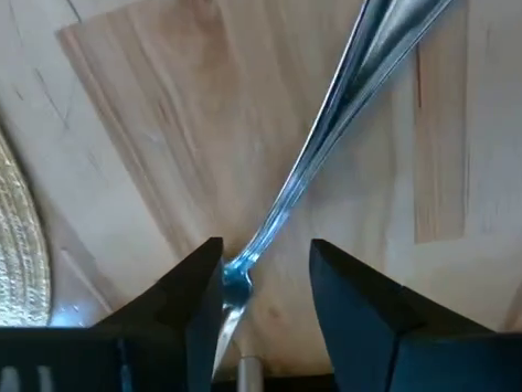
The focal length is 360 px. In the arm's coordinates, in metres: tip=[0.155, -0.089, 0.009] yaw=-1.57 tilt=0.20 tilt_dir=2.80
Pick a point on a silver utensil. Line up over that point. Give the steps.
Silver utensil: at (348, 94)
Going straight down, the gripper lands at: (272, 222)
Gap right in the picture ~ 0.019 m
Gap up in the picture ~ 0.046 m
Picture right, in the arm's axes = (cos(yaw), sin(yaw)) = (cos(-1.57), sin(-1.57)) = (0.001, -1.000)
Picture up, in the arm's axes = (-sin(yaw), cos(yaw)) = (1.000, 0.001)
Move = gap right * picture right + gap up * picture up = 0.019 * (0.001, -1.000) + 0.046 * (1.000, 0.001) = (0.046, -0.019) m
Target = tip + move = (0.155, -0.089) + (0.046, -0.019) = (0.201, -0.108) m
Distance to move = sqrt(0.046**2 + (-0.019)**2) = 0.050 m
Lined up before the move (within 0.02 m)? 0.050 >= 0.02, so no
